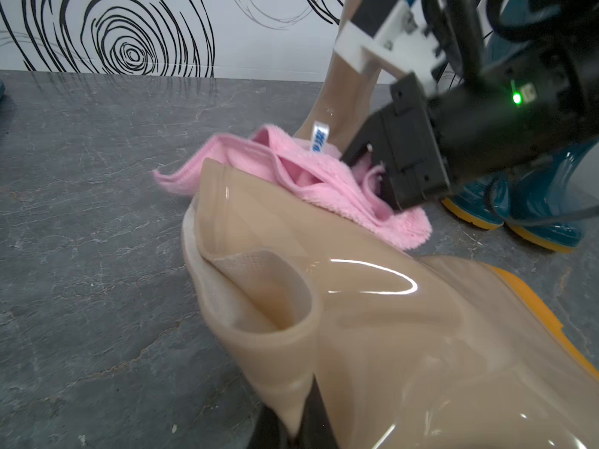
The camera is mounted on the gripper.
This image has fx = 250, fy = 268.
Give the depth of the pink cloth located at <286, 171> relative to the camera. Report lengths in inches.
Around 6.8 in

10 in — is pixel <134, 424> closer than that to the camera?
Yes

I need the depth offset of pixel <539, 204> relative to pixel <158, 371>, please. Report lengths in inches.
Around 5.9 in

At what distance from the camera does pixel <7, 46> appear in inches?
Around 15.7 in

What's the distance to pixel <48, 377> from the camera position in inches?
Around 6.2 in

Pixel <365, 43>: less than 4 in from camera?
No

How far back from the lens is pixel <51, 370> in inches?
Around 6.3 in

